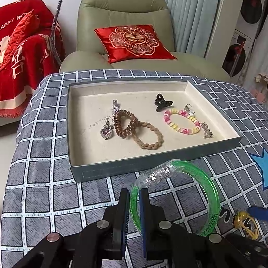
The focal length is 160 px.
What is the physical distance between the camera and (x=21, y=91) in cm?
66.2

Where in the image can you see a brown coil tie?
(125, 125)

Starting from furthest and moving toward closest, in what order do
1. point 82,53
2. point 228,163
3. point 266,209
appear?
point 82,53
point 228,163
point 266,209

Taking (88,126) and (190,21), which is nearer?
(88,126)

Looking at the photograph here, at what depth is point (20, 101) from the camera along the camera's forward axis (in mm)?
682

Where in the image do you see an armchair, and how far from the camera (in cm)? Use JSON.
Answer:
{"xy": [128, 26], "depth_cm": 93.7}

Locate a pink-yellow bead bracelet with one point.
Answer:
(181, 125)

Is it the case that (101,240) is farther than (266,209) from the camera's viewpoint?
No

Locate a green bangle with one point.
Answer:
(210,198)

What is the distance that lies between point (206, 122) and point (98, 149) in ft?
0.748

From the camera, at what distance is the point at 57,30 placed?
105.9 cm

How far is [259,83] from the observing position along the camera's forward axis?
1704mm

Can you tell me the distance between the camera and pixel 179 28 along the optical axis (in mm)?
1158

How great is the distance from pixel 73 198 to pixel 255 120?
0.477 m

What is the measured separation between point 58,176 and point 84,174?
0.046 metres

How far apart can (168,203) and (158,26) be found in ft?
4.398

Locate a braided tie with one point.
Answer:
(148, 137)

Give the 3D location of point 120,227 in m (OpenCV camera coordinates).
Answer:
(-0.007, 0.048, 0.072)

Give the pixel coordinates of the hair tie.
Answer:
[246,224]

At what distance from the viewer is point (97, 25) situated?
94.2 cm

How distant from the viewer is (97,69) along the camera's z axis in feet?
1.464

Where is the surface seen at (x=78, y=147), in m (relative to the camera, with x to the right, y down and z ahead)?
(-0.082, 0.018, 0.228)

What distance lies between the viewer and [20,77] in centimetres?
62.2
